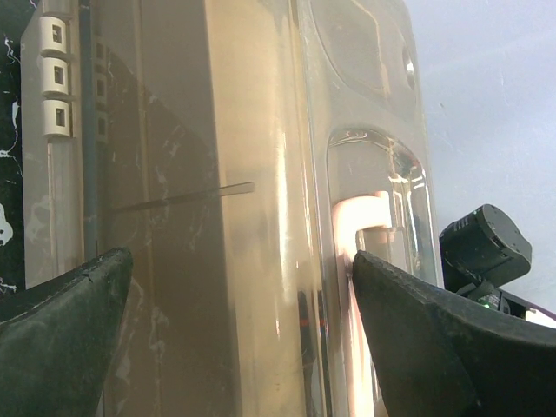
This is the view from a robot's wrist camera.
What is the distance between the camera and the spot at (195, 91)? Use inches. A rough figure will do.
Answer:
The spot at (195, 91) sits about 5 inches away.
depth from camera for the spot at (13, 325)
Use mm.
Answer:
The depth is 70 millimeters.
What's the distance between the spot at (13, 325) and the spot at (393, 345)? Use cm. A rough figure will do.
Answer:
approx 10 centimeters
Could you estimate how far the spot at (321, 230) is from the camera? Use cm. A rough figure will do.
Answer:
Looks like 14 centimeters.
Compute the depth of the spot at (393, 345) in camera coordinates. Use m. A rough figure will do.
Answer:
About 0.11 meters.
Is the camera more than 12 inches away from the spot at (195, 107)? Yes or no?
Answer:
no
